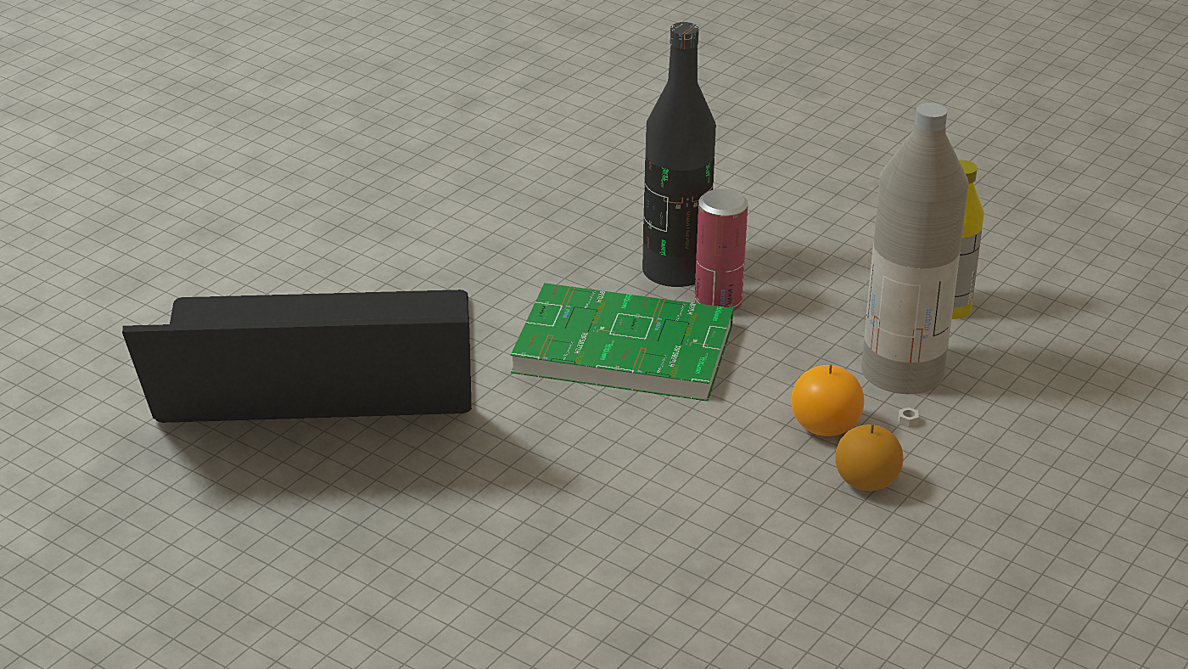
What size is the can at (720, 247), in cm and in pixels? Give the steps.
Actual size: about 13.0 cm
Endpoints: (717, 305), (724, 188)
Size in the image = sqrt((724 - 717)^2 + (305 - 188)^2) = 117 px
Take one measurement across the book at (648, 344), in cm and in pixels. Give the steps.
Actual size: about 21.6 cm
Endpoints: (523, 326), (722, 355)
Size in the image = sqrt((722 - 523)^2 + (355 - 326)^2) = 201 px
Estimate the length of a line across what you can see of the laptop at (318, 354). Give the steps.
Actual size: about 32.2 cm
Endpoints: (132, 361), (469, 350)
Size in the image = sqrt((469 - 132)^2 + (361 - 350)^2) = 337 px
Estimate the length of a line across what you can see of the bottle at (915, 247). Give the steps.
Actual size: about 8.6 cm
Endpoints: (873, 242), (959, 253)
Size in the image = sqrt((959 - 873)^2 + (253 - 242)^2) = 87 px
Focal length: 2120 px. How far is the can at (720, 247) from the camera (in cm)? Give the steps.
Depth = focal length * actual size / size in the image = 2120 * 13.0 / 117 = 235.6 cm
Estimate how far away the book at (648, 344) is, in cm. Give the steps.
Depth = focal length * actual size / size in the image = 2120 * 21.6 / 201 = 227.8 cm
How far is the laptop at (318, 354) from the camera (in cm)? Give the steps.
Depth = focal length * actual size / size in the image = 2120 * 32.2 / 337 = 202.6 cm
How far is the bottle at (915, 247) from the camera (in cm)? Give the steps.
Depth = focal length * actual size / size in the image = 2120 * 8.6 / 87 = 209.6 cm
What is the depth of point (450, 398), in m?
2.145
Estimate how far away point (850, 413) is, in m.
2.115
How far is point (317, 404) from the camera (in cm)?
214.1
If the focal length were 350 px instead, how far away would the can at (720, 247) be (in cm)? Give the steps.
Depth = focal length * actual size / size in the image = 350 * 13.0 / 117 = 38.9 cm
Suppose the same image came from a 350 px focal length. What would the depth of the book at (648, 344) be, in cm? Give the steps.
Depth = focal length * actual size / size in the image = 350 * 21.6 / 201 = 37.6 cm
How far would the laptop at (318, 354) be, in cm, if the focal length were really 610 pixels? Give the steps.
Depth = focal length * actual size / size in the image = 610 * 32.2 / 337 = 58.3 cm
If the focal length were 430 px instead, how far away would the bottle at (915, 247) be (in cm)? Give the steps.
Depth = focal length * actual size / size in the image = 430 * 8.6 / 87 = 42.5 cm
